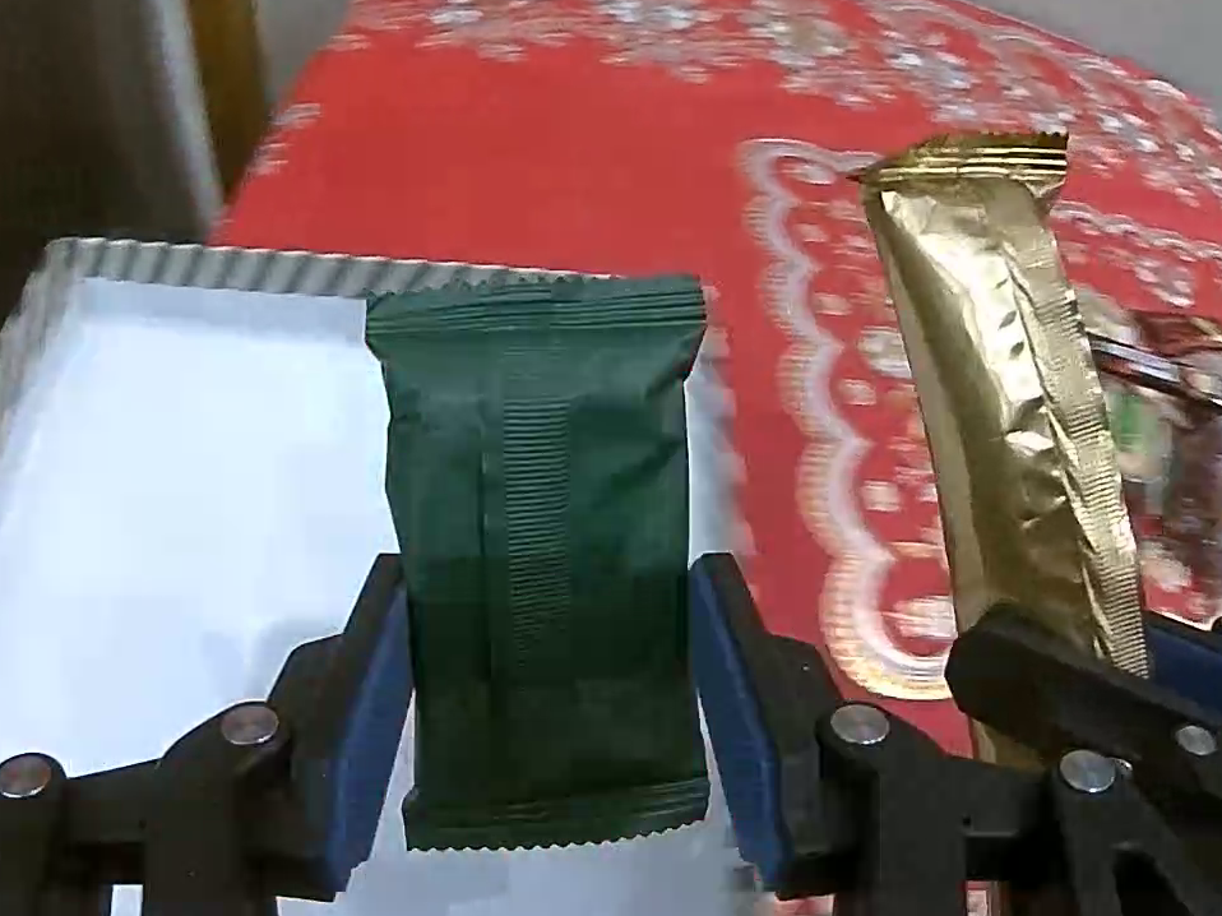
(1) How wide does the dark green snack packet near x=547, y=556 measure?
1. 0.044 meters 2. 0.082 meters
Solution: 1
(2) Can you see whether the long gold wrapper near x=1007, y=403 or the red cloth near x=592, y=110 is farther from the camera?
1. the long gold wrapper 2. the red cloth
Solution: 2
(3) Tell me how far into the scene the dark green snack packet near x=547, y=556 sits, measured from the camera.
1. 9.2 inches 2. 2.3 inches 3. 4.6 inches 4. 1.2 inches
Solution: 3
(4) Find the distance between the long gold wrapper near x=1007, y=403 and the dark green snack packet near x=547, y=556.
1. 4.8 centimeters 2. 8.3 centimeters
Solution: 2
